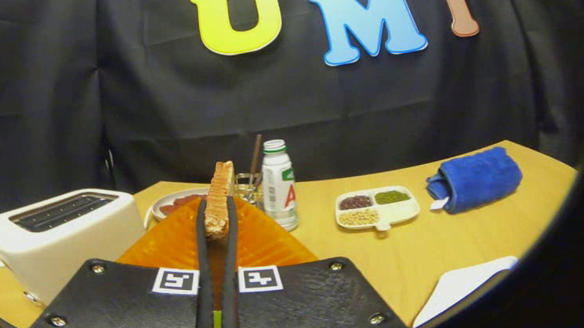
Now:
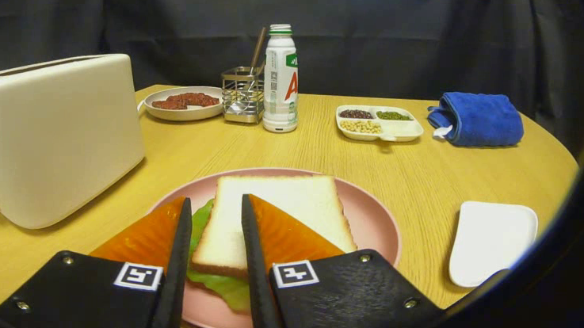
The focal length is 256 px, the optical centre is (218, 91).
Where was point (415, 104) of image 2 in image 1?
[415, 173]
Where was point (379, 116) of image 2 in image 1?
[378, 200]
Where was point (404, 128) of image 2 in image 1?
[401, 210]
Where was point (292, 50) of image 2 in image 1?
[287, 165]
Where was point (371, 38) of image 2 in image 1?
[366, 114]
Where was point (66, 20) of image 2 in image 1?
[67, 118]
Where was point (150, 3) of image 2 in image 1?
[147, 99]
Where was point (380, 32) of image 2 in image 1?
[375, 105]
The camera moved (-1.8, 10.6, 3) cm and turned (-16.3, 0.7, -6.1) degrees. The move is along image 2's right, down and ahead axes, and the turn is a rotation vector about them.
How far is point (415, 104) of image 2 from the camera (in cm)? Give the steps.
Match in image 1: (415, 173)
Lens distortion: too large to triangulate
Depth ~ 49.5 cm
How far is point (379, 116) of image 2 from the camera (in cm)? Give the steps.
Match in image 1: (378, 200)
Lens distortion: too large to triangulate
Depth ~ 41.3 cm
